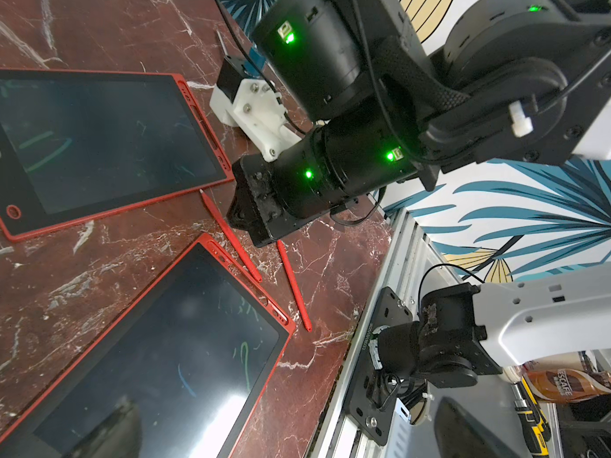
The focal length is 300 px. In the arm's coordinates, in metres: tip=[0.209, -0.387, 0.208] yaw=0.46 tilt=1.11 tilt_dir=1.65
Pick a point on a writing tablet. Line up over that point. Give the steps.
Writing tablet: pixel (187, 355)
Going straight down, the gripper lands at: (138, 417)
Gap right in the image: about 0.030 m
Gap up in the image: about 0.044 m
Image right, in the arm's axes = (cos(yaw), sin(yaw)) = (cos(0.46), sin(0.46)) = (0.896, 0.444)
Image up, in the arm's axes = (-sin(yaw), cos(yaw)) = (-0.444, 0.896)
Move = gap right * image right + gap up * image up = 0.030 * (0.896, 0.444) + 0.044 * (-0.444, 0.896) = (0.007, 0.053) m
New position = tip + move = (0.209, -0.387) + (0.007, 0.053) = (0.216, -0.334) m
Distance to move = sqrt(0.007^2 + 0.053^2) = 0.053 m
Lined up already (within 0.02 m)? 0.053 >= 0.02, so no
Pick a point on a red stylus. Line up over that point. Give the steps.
Red stylus: pixel (207, 200)
Going straight down, the gripper lands at: (138, 417)
Gap right in the image: about 0.026 m
Gap up in the image: about 0.201 m
Image right, in the arm's axes = (cos(yaw), sin(yaw)) = (cos(0.46), sin(0.46)) = (0.896, 0.444)
Image up, in the arm's axes = (-sin(yaw), cos(yaw)) = (-0.444, 0.896)
Move = gap right * image right + gap up * image up = 0.026 * (0.896, 0.444) + 0.201 * (-0.444, 0.896) = (-0.066, 0.192) m
New position = tip + move = (0.209, -0.387) + (-0.066, 0.192) = (0.143, -0.195) m
Distance to move = sqrt((-0.066)^2 + 0.192^2) = 0.203 m
Lined up already (within 0.02 m)? 0.203 >= 0.02, so no
